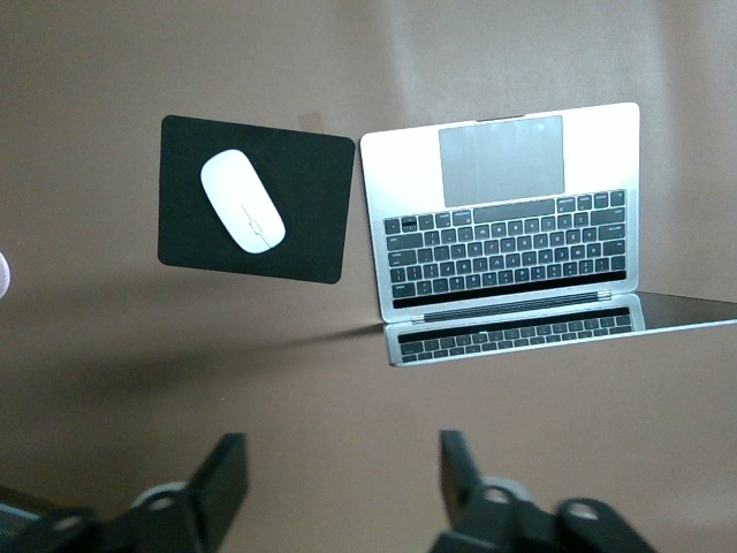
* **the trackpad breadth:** 8.2 cm
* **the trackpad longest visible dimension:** 13.3 cm
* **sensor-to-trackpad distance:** 48.5 cm
